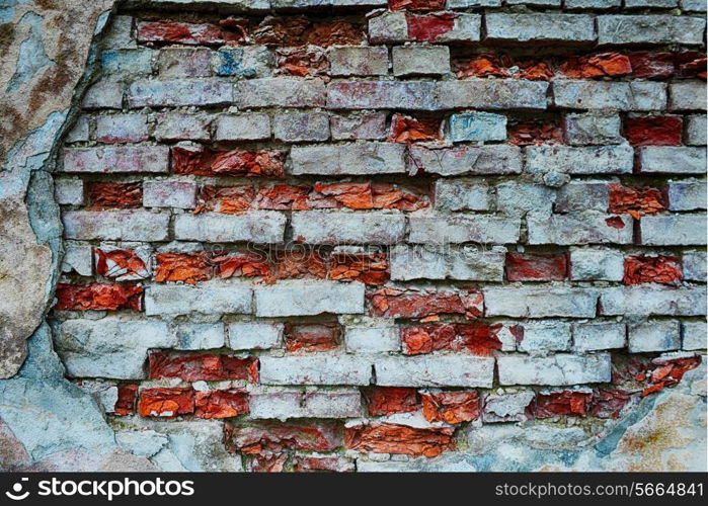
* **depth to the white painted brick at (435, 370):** 1.5 meters
